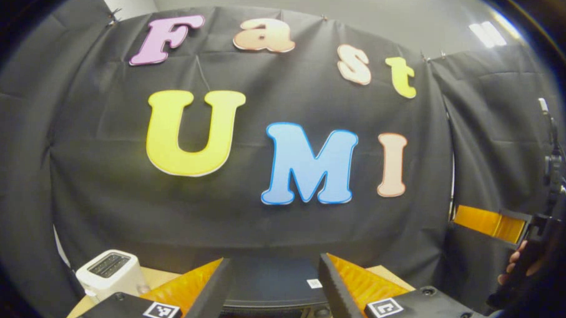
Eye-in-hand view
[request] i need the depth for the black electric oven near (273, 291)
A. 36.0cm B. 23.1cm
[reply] A
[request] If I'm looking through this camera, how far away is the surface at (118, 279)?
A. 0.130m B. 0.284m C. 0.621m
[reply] B
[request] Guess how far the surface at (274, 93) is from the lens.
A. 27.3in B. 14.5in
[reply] A
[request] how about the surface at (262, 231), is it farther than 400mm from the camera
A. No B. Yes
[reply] B
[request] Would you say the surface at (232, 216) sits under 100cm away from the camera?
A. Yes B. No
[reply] A
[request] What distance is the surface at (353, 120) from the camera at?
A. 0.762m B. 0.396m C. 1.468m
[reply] A
